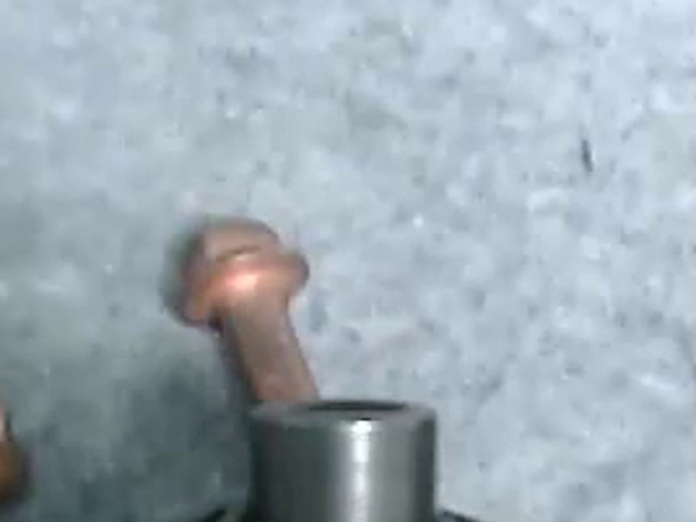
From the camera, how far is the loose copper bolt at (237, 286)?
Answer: Relative to the camera, the loose copper bolt at (237, 286) sits at a depth of 17.3 centimeters.
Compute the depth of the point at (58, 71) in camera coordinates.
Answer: From where the picture was taken, the point at (58, 71) is about 20.9 centimeters away.
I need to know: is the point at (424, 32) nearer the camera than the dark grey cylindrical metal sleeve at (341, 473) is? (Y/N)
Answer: N
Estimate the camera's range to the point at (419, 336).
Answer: In this image, the depth of the point at (419, 336) is roughly 18.5 centimeters.
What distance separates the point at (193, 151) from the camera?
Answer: The z-distance from the camera to the point at (193, 151) is 20.2 centimeters.
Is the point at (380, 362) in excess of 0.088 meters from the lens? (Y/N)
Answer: Y
